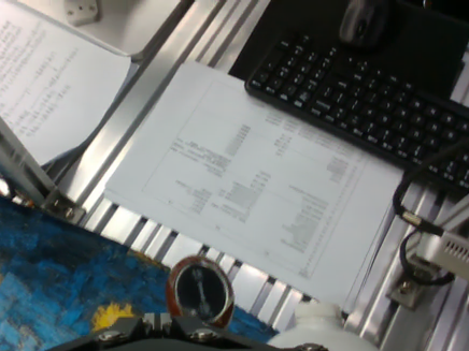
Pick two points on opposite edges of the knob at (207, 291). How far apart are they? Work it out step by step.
Physical span ≈ 3.9 cm
Opposite edges: (166, 281), (233, 298)
Span in pixels = sqrt((233 - 166)^2 + (298 - 281)^2) = 69 px
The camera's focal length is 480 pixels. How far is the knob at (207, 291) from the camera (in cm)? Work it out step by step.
Distance = focal length * physical span / span in pixels = 480 * 3.9 / 69 = 27.1 cm
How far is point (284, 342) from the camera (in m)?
0.412
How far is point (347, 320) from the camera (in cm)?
50.5
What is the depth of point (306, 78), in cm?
59.7
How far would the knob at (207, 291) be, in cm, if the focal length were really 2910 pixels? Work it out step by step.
Distance = focal length * physical span / span in pixels = 2910 * 3.9 / 69 = 164.5 cm
